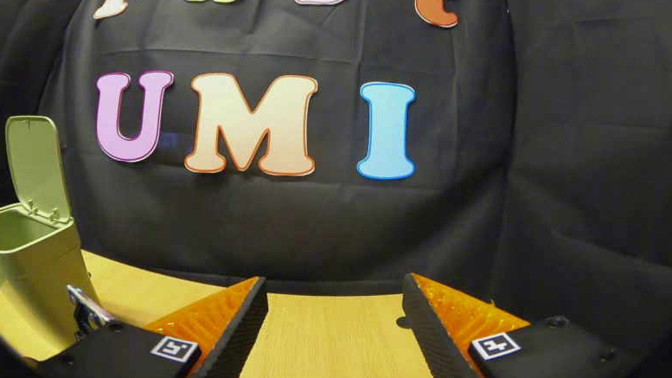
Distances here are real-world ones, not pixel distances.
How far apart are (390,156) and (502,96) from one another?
43.7 cm

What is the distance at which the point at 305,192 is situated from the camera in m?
0.696

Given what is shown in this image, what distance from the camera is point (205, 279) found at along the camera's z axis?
693 mm

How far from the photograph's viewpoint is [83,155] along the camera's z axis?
596 mm

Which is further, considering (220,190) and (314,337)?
(220,190)

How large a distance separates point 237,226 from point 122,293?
14.40 inches

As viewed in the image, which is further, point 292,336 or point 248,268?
point 248,268

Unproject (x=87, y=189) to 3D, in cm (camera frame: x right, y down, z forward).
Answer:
(-74.6, 1.3, 61.8)

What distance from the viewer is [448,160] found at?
731 millimetres

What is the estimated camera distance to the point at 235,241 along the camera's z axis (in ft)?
2.265

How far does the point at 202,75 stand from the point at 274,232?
0.500 m

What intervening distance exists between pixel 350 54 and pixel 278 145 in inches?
12.99

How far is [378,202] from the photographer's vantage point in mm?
720

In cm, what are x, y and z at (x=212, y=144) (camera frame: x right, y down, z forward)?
(-30.6, -12.3, 65.7)

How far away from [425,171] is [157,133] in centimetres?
72.0

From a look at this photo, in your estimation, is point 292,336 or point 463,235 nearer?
point 292,336

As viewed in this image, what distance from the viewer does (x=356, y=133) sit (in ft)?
2.310

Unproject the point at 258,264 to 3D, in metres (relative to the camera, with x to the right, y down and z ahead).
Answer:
(-0.201, 0.225, 0.708)

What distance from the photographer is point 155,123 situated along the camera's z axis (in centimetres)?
63.3

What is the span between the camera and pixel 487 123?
2.431ft

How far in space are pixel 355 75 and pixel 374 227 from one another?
1.461ft
